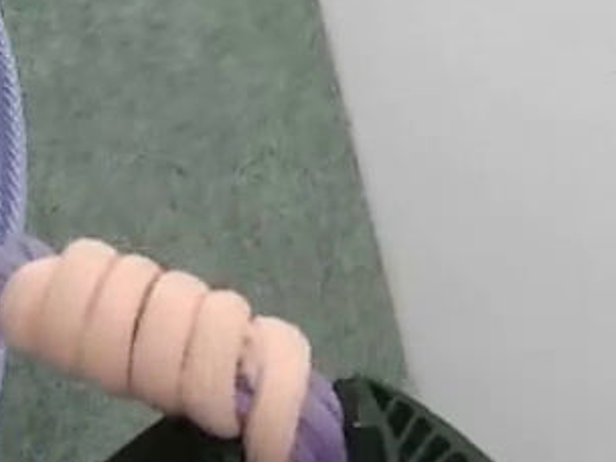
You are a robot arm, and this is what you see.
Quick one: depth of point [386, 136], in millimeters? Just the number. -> 555
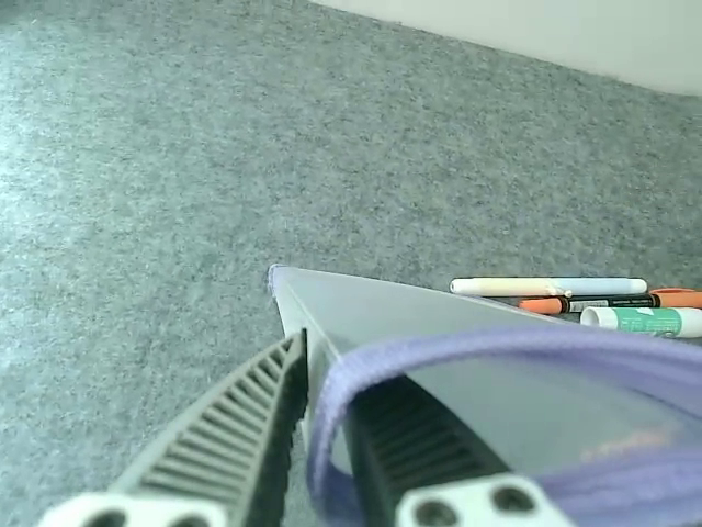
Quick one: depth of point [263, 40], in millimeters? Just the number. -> 423
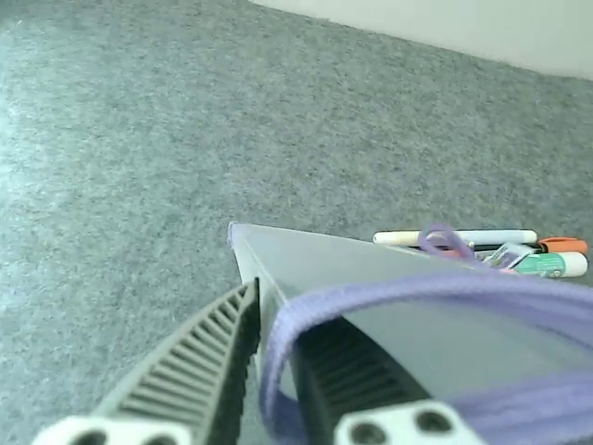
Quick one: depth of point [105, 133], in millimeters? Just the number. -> 340
